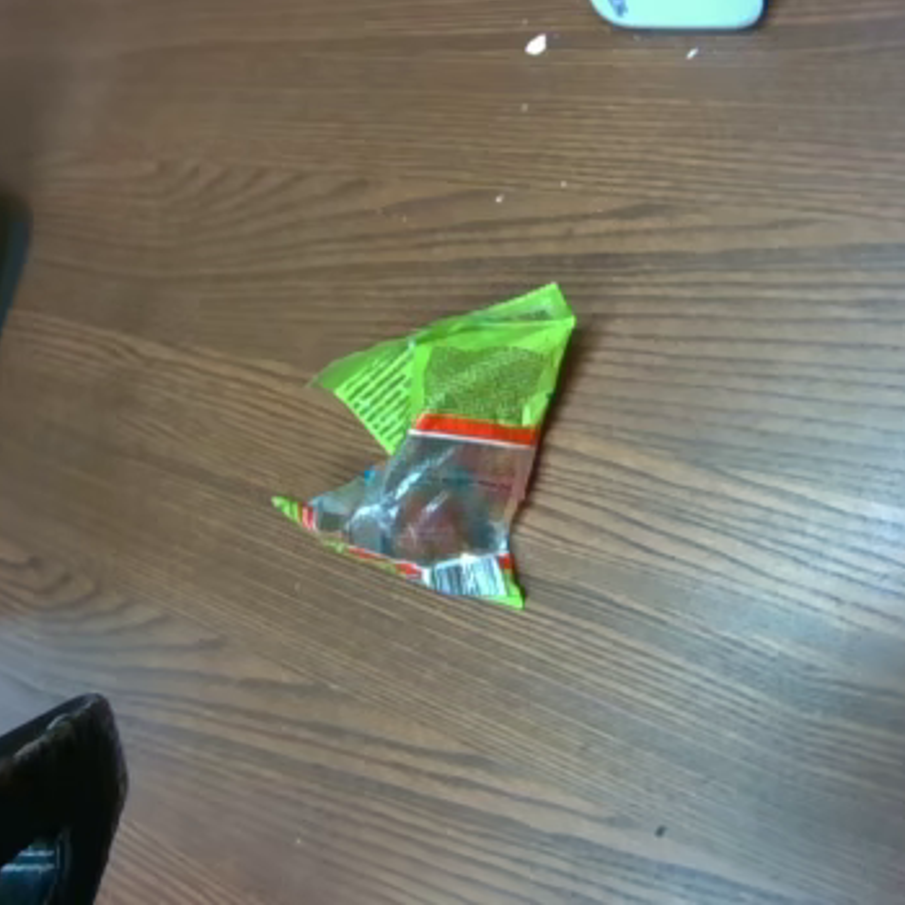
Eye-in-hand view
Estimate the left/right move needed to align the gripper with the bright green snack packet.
Left 3.8 centimetres.
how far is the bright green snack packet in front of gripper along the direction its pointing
29.4 centimetres.
